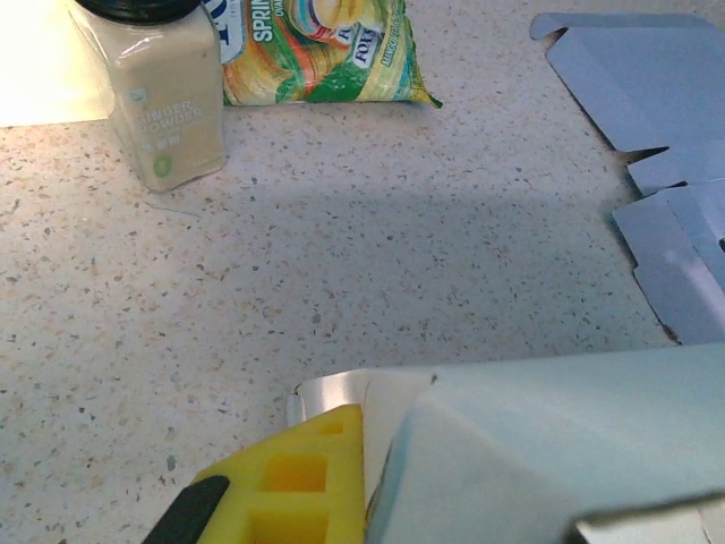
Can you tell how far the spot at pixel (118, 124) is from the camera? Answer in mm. approx. 194 mm
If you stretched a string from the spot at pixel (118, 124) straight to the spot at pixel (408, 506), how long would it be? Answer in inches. approx. 8.0 in
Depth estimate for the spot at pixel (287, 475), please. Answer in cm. approx. 7.1 cm
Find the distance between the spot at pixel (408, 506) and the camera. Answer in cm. approx. 5.8 cm
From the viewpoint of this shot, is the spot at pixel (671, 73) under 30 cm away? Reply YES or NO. NO
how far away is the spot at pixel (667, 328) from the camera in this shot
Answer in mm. approx. 261 mm
